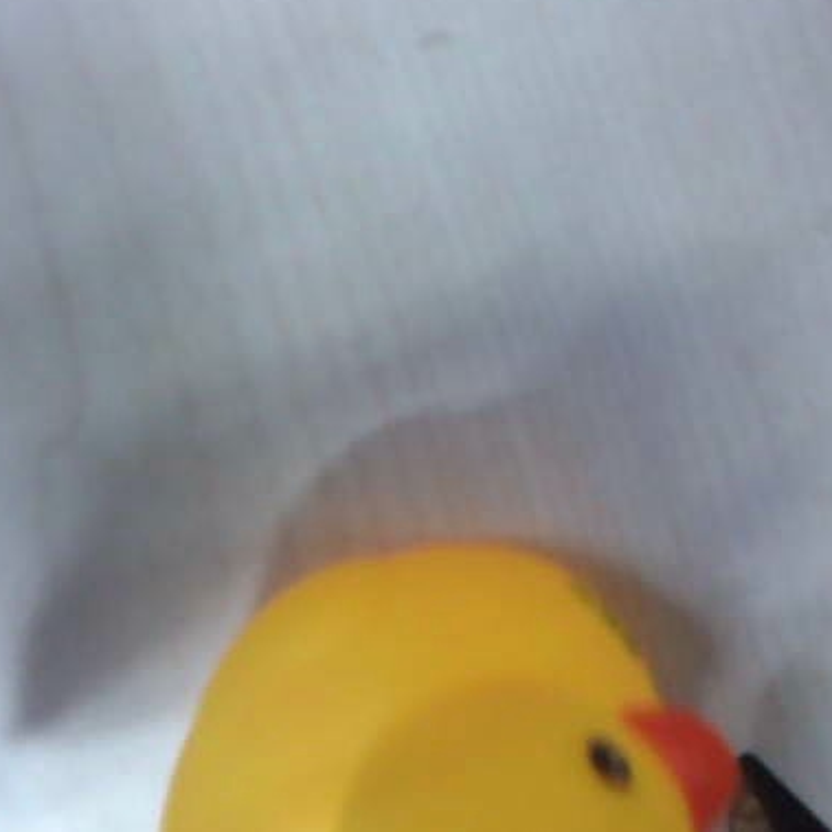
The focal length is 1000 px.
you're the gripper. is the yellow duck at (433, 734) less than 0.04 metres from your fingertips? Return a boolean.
true
